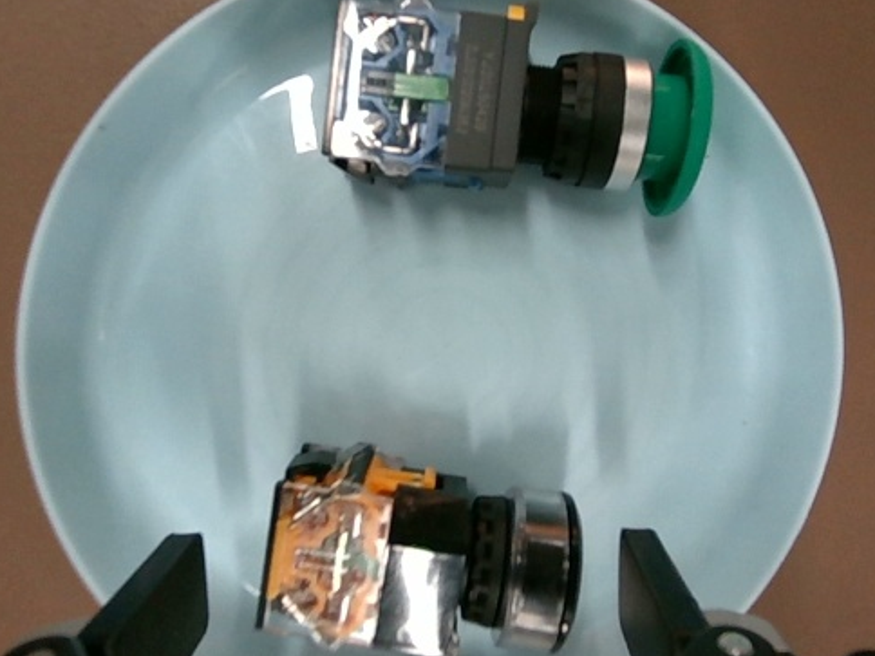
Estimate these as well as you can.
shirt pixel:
Not in frame
orange switch (x, y):
column 400, row 553
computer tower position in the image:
Not in the image
gap fingertips the light blue plate near column 418, row 328:
51 millimetres
green cap pixel:
column 677, row 129
